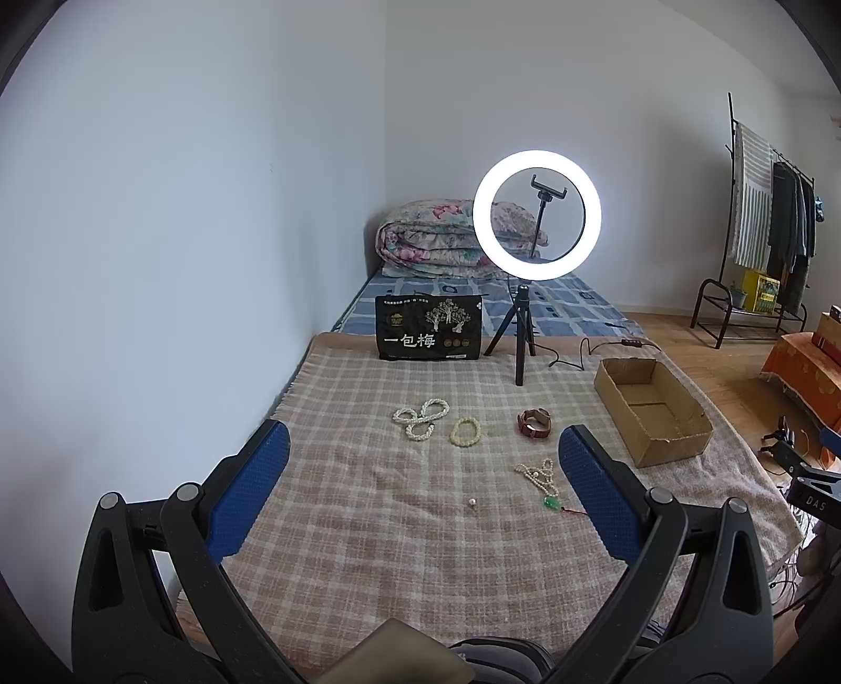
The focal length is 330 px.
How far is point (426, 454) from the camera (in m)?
0.477
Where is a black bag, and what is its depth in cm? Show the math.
Pixel: (416, 326)
Edge pixels: (376, 327), (481, 327)
Apparent span = 481 - 376 = 105 px
True span ≈ 23.5 cm
Distance = focal length × true span / apparent span = 330 × 23.5 / 105 = 73.9 cm
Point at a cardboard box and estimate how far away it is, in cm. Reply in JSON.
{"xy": [661, 423], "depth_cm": 48.5}
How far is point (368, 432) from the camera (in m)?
0.512
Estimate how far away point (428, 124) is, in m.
1.502
